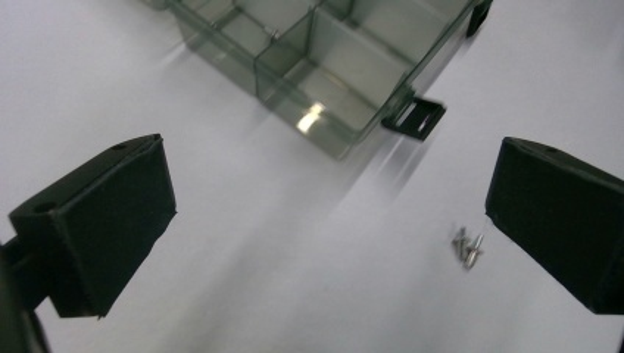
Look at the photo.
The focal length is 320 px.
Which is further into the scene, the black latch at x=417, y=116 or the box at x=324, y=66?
The box.
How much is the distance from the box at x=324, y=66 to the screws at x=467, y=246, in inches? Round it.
About 6 inches.
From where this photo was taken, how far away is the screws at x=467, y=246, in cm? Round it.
About 18 centimeters.
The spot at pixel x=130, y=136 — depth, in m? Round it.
About 0.18 meters.
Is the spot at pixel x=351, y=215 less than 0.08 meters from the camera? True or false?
False.
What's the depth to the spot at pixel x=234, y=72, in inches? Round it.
About 7 inches.
